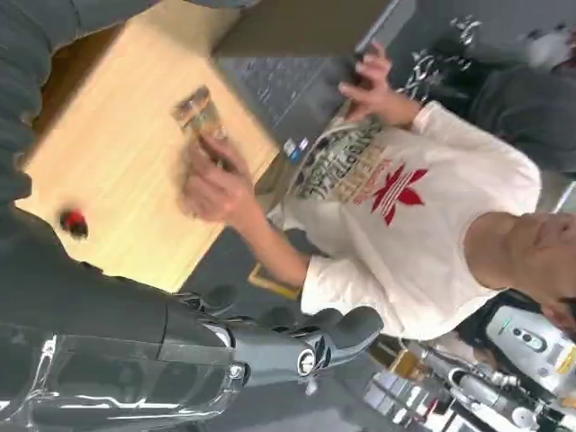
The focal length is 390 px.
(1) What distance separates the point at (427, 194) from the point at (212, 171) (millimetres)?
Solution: 434 mm
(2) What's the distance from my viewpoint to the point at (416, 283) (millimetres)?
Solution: 710 mm
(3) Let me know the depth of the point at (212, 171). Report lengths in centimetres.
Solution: 48.5 cm
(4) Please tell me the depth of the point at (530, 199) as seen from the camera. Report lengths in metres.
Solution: 0.680 m
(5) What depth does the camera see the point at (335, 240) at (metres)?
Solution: 0.854 m
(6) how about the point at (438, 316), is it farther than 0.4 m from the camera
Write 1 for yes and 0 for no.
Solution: 1
